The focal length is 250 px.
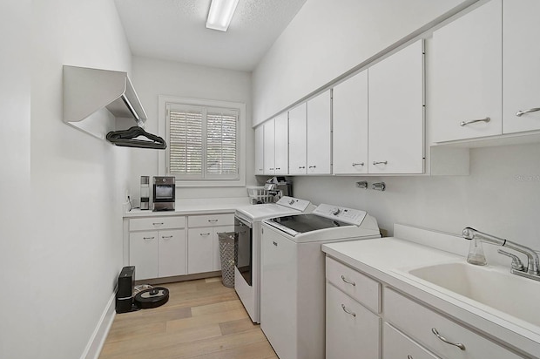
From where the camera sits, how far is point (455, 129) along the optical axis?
116cm

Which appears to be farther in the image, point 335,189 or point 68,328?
point 335,189

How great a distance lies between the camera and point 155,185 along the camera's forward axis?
3.16 m

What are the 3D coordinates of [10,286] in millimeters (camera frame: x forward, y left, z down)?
(611, 631, 259)

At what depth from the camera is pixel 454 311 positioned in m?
0.88

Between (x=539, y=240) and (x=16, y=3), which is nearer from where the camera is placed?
(x=16, y=3)

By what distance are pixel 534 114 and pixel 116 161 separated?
2.93 metres

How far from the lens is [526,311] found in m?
1.05

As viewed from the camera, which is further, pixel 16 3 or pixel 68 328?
pixel 68 328

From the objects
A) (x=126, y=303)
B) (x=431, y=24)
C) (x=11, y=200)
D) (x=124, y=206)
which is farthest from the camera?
(x=124, y=206)

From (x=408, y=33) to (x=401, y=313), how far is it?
139cm

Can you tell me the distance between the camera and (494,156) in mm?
1299

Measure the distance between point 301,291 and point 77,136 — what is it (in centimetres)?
165

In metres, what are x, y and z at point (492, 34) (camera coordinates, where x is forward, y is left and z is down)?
(1.01, -0.88, -0.57)

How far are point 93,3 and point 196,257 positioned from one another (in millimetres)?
2674

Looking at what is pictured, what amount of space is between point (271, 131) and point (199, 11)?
149 centimetres

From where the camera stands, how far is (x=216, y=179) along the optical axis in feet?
12.9

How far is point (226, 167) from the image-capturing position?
4007 millimetres

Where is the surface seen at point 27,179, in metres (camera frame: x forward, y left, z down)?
(0.69, 0.66, 0.00)

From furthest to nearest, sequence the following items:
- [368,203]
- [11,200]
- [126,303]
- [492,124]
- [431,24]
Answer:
1. [126,303]
2. [368,203]
3. [431,24]
4. [492,124]
5. [11,200]

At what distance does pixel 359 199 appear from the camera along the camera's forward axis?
2.19 m

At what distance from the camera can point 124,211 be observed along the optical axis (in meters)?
2.96

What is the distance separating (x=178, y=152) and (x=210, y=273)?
178 centimetres
